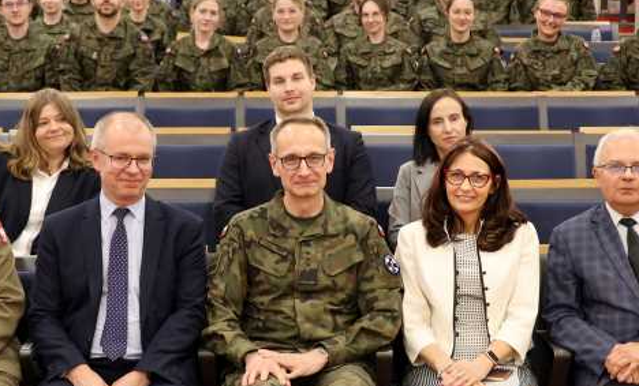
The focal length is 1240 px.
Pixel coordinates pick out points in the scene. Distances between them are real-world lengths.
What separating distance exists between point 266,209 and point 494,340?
0.75 m

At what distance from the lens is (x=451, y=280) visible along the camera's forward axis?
3.54 m

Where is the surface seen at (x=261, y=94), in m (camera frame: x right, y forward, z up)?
(-0.31, 6.61, 0.52)

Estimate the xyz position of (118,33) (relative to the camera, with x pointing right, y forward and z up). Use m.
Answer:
(-1.18, 7.32, 0.94)

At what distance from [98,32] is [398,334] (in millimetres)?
4269

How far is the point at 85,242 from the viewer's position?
3559mm

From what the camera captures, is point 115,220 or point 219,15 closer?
point 115,220

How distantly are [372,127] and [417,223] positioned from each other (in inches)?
87.3

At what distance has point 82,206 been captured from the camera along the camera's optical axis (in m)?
3.62

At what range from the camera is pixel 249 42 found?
737 centimetres

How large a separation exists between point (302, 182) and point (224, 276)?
0.36 metres

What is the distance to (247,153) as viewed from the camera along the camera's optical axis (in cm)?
438

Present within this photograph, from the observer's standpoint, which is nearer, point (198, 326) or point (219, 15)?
point (198, 326)

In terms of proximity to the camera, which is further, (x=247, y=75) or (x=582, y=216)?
(x=247, y=75)

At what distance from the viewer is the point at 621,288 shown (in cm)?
356

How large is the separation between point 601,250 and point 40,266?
1613 mm

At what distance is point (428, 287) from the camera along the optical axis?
139 inches

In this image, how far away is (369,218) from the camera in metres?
3.61

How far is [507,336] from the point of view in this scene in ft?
11.4

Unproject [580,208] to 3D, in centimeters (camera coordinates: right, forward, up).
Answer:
(95, 456, -6)

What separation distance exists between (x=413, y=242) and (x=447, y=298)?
0.19m
